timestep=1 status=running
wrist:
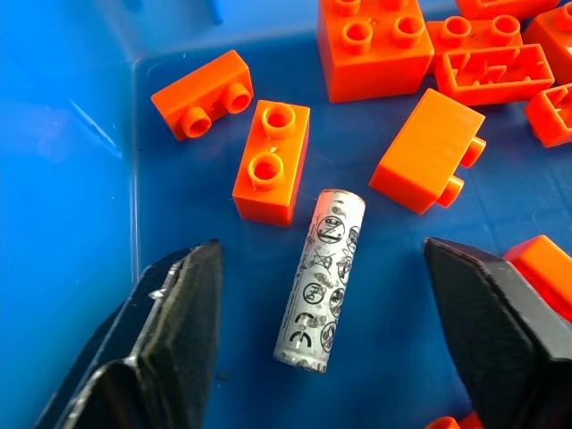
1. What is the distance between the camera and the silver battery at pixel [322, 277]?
approximately 9 centimeters
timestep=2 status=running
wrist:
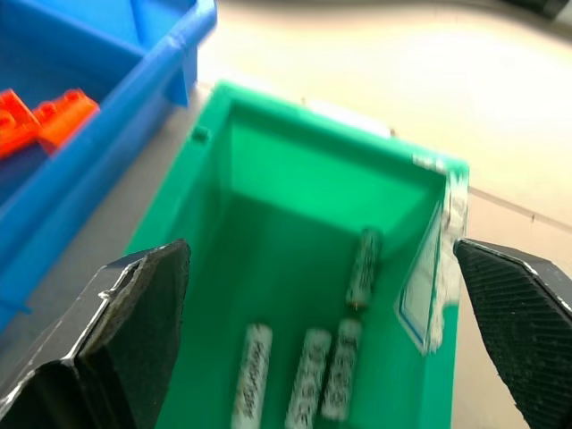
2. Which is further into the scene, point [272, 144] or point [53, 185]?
point [272, 144]
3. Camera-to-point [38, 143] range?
approximately 21 centimeters
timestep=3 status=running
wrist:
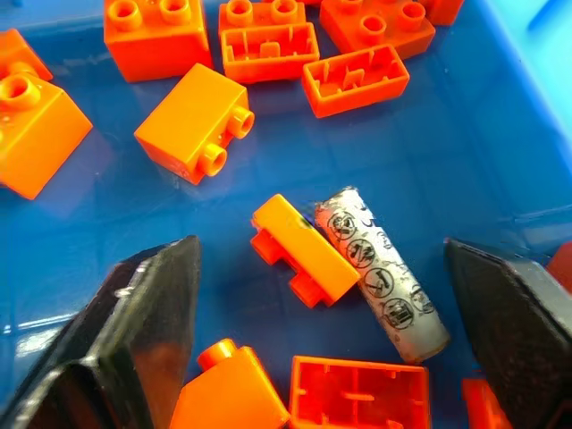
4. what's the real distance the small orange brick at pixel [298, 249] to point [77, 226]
approximately 7 centimeters
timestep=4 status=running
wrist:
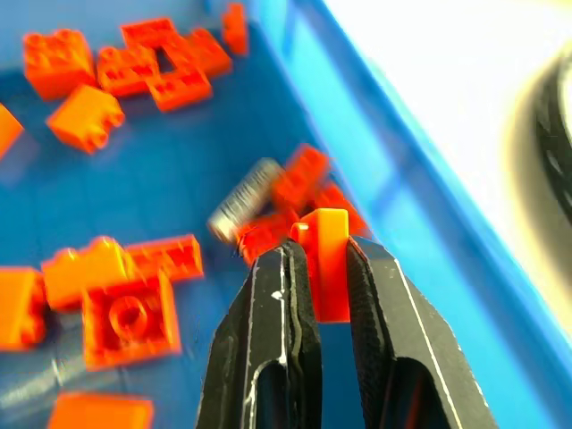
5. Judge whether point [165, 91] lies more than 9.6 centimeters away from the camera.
yep
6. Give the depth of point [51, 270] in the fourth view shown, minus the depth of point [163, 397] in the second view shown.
7 centimeters
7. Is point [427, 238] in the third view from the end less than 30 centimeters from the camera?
yep
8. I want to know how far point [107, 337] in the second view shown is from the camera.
approximately 6 centimeters
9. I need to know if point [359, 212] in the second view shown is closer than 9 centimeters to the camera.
nope
